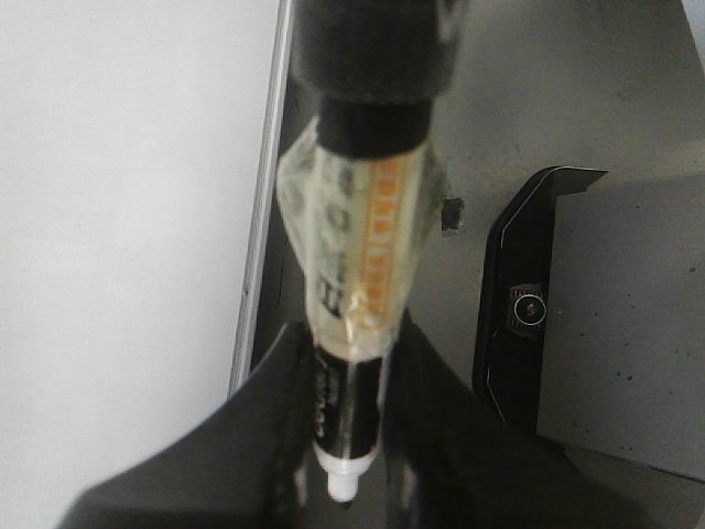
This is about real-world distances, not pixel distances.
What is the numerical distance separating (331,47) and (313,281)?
0.042 meters

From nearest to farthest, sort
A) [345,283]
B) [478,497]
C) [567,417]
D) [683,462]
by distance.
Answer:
[478,497] < [345,283] < [683,462] < [567,417]

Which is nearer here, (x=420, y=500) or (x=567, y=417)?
(x=420, y=500)

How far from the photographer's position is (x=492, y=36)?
1.080 meters

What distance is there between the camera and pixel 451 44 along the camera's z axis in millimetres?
67

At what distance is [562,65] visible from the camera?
3.458 ft

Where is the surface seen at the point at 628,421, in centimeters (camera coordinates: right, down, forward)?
(30.2, 20.0, 59.9)

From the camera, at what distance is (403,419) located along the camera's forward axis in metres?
0.093

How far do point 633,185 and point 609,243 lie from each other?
0.077 metres

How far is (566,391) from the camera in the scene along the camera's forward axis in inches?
28.95

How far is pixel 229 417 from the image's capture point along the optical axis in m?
0.082

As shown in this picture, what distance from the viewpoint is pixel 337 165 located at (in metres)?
0.076

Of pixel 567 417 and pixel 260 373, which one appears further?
pixel 567 417

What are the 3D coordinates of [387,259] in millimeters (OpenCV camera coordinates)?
(5, 3, 85)

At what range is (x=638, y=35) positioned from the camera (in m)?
1.043

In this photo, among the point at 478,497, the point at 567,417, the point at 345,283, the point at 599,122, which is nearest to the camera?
the point at 478,497

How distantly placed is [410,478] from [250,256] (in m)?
0.345

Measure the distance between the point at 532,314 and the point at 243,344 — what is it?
56.6 centimetres

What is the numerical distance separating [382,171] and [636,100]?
1.117 m

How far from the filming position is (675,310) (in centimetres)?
55.4

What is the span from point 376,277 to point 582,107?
1075mm

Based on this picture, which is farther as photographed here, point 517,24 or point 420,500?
point 517,24

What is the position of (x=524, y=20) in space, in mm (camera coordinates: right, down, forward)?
(340, -435, 1078)
